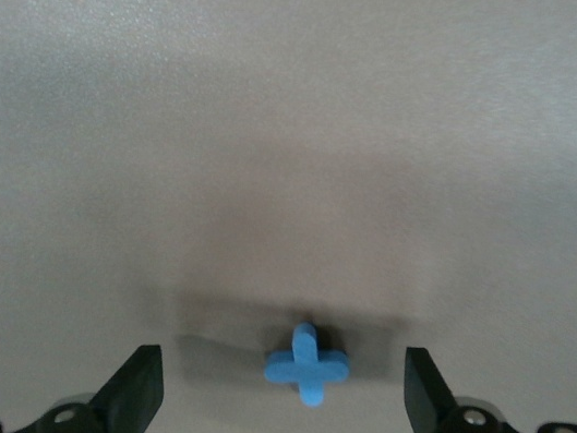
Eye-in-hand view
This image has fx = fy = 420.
(1) What depth would a depth sensor at the camera report for the surface at column 482, row 224? Use a full sentence.
Solution: The surface at column 482, row 224 appears at a camera distance of 140 mm.
(2) Between the surface at column 552, row 359 and the surface at column 475, row 0, which is nearer the lens? Use a full sentence.
Solution: From the camera's viewpoint, the closer of the surface at column 475, row 0 and the surface at column 552, row 359 is the surface at column 475, row 0.
(3) Depth order question: does the surface at column 552, row 58 come after the surface at column 220, row 296 going away from the camera? Yes or no?
Solution: no
(4) In three-dimensional space, how far apart are the surface at column 164, row 382 and the surface at column 220, row 296? Use a full sentence.
Solution: A straight line from the surface at column 164, row 382 to the surface at column 220, row 296 would be 43 mm long.
(5) Find the real distance, not the image one, between the surface at column 552, row 359 and the surface at column 482, row 224. Use a full sentence.
Solution: The real-world distance between the surface at column 552, row 359 and the surface at column 482, row 224 is approximately 60 mm.
(6) How far does the camera sit from the surface at column 164, row 382? Use a full sentence.
Solution: As far as I can tell, the surface at column 164, row 382 is 164 mm from the camera.
(7) The surface at column 69, row 276 is how far from the camera? Use a full sentence.
Solution: The surface at column 69, row 276 lies at roughly 156 mm from the camera.
(8) Distance, the surface at column 552, row 58 to the surface at column 475, row 0? Use a full sentence.
Solution: Measured in 3D, the distance from the surface at column 552, row 58 to the surface at column 475, row 0 is 30 mm.
